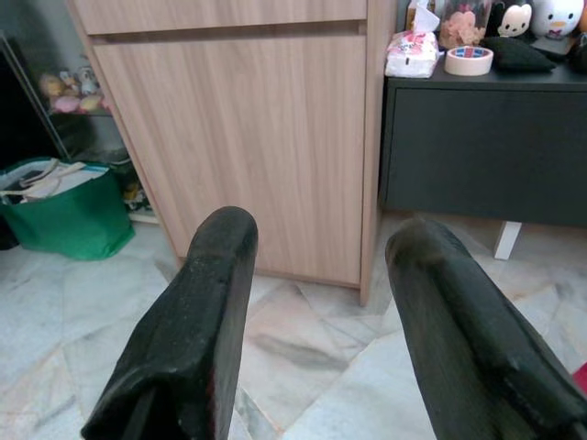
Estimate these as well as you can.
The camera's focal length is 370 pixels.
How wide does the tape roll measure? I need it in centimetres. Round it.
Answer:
Maybe 9 centimeters.
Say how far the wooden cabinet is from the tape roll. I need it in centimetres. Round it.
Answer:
Somewhere around 47 centimeters.
